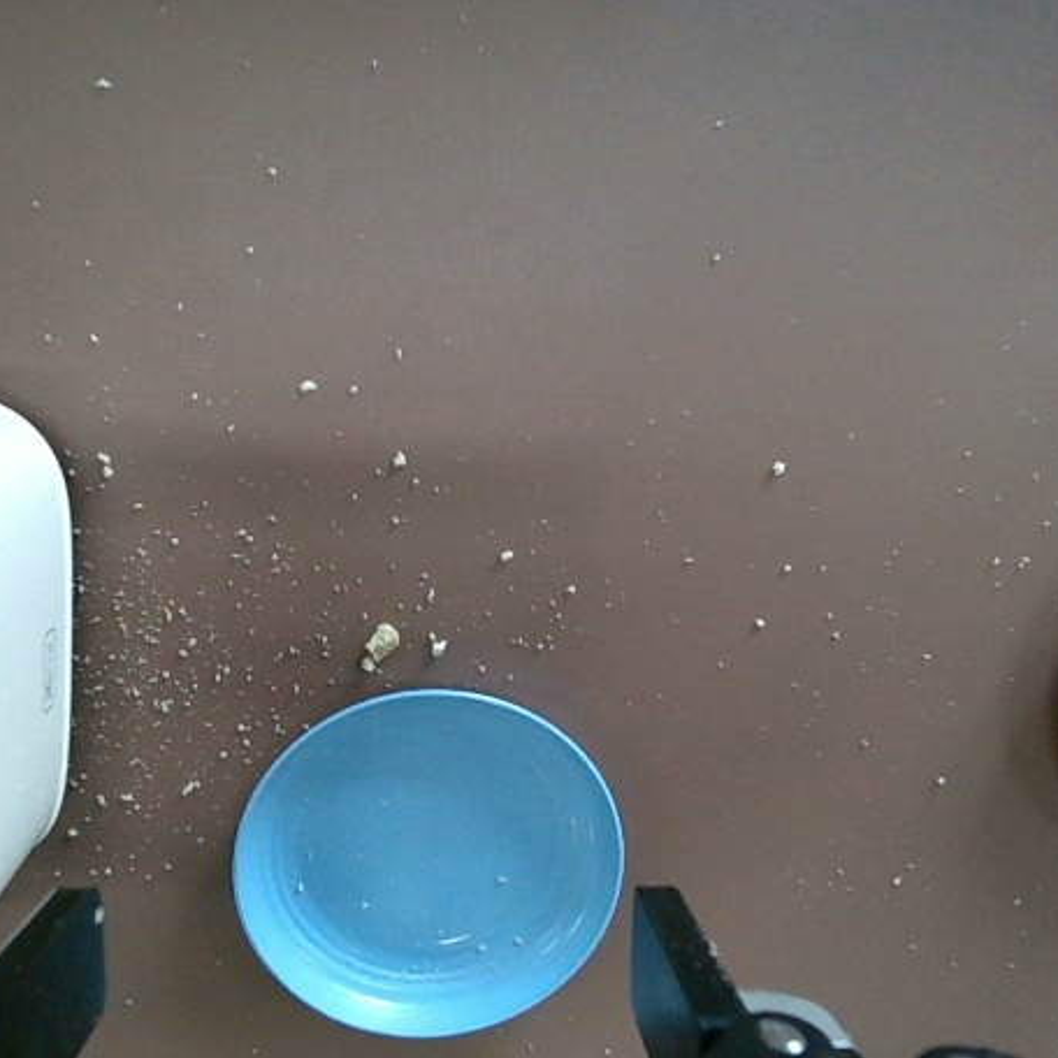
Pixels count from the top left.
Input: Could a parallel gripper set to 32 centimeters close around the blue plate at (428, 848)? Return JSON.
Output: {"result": true}
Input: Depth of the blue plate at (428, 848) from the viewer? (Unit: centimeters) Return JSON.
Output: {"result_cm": 46.9}
